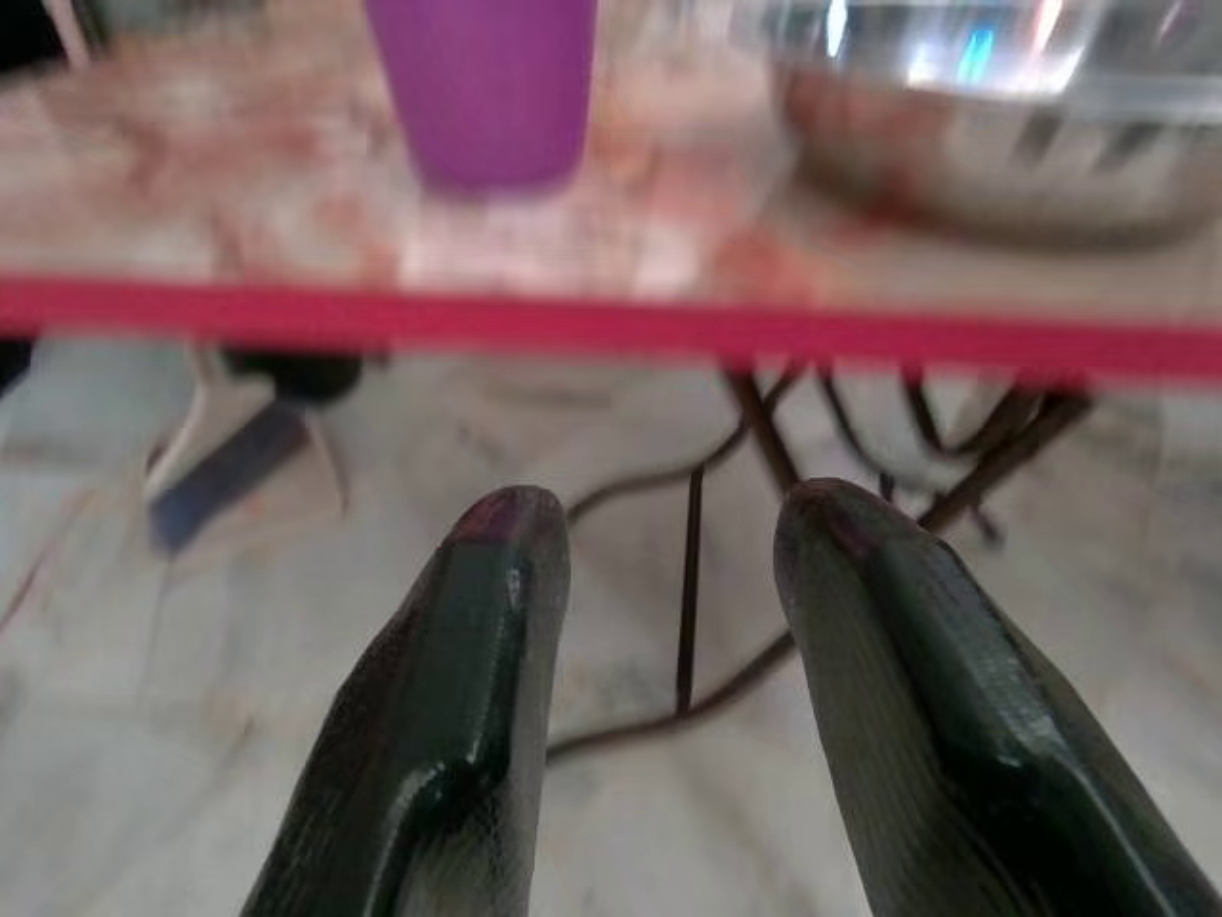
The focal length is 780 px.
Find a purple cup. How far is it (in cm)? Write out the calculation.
Pixel: (484, 86)
Opposite edges: (392, 95), (589, 95)
Span in pixels = 589 − 392 = 197 px
Real span ≈ 5.6 cm
Depth = focal length × real span ÷ span in pixels = 780 × 5.6 ÷ 197 = 22.2 cm
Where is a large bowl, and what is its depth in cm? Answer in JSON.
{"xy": [993, 106], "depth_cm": 16.3}
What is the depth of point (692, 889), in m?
0.787
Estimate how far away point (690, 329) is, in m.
0.182
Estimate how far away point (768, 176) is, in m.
0.240
